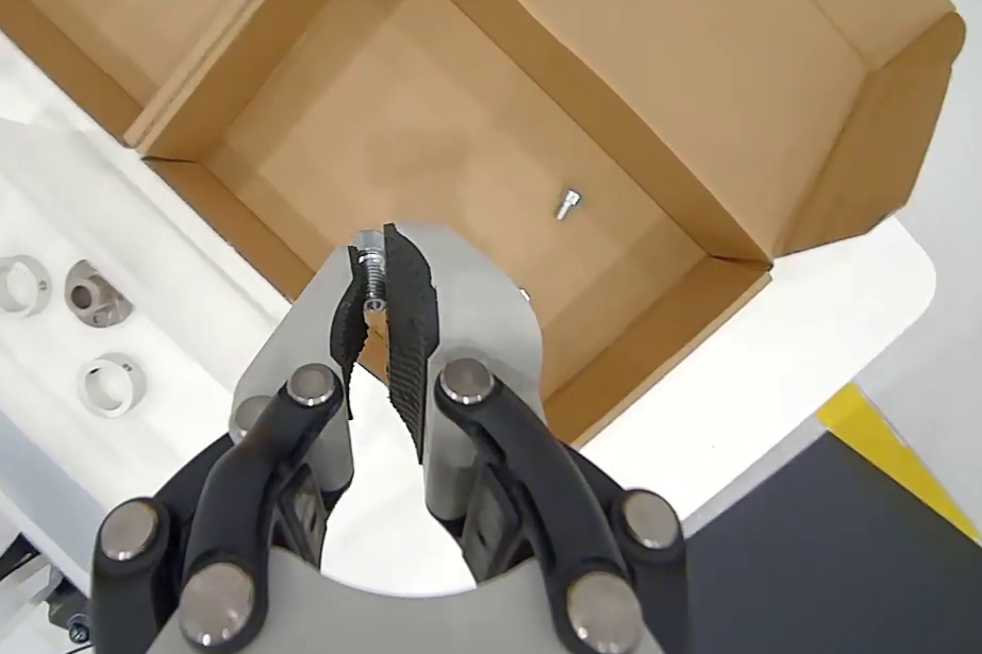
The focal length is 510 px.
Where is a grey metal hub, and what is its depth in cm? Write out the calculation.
Position in the image: (93, 294)
Opposite edges: (67, 276), (118, 324)
Size in pixels = √((118 - 67)² + (324 - 276)²) = 70 px
True size ≈ 5.0 cm
Distance = focal length × true size / size in pixels = 510 × 5.0 / 70 = 36.4 cm
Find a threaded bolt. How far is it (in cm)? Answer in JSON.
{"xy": [370, 272], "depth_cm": 12.6}
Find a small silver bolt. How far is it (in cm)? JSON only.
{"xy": [566, 204], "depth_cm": 33.5}
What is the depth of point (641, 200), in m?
0.339
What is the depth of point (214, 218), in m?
0.320
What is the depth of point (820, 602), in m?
0.761
